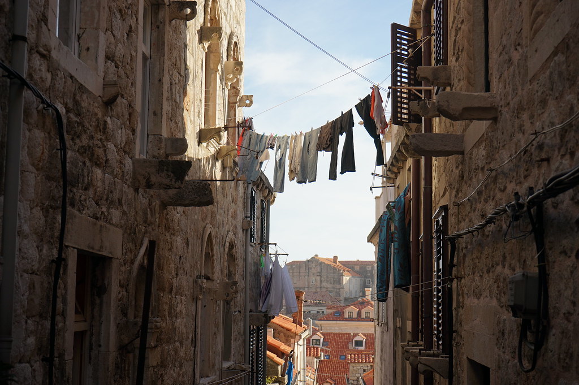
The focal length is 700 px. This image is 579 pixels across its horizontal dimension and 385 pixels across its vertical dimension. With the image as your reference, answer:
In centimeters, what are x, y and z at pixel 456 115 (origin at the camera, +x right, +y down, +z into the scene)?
(136, -63, 575)

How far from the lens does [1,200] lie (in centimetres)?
426

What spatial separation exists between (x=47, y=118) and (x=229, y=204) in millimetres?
9994

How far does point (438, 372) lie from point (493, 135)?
3372 mm

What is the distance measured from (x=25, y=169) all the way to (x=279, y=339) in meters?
30.7

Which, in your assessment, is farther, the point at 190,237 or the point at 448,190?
the point at 190,237

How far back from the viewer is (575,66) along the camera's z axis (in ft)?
12.6

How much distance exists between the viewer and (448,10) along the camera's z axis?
29.6ft

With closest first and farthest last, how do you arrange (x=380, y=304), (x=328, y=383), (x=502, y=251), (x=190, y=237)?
(x=502, y=251) → (x=190, y=237) → (x=380, y=304) → (x=328, y=383)

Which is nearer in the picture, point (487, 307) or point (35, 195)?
point (35, 195)

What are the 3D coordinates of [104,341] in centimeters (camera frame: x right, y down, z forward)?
(-170, 138, 650)

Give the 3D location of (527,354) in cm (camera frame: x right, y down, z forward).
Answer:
(162, 110, 478)

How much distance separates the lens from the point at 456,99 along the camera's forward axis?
5.69 m

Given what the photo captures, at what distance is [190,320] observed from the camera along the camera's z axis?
1052 cm

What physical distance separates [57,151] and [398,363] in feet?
40.9

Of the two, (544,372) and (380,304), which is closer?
(544,372)

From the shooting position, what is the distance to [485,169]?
20.5 ft

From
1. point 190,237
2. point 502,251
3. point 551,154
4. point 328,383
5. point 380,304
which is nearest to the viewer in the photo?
point 551,154

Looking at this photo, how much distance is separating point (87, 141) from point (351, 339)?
5453 cm

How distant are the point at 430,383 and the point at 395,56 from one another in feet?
19.0

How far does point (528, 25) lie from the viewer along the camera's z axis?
4875mm

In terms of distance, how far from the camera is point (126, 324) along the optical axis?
708 cm

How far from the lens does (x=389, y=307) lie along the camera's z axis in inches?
747
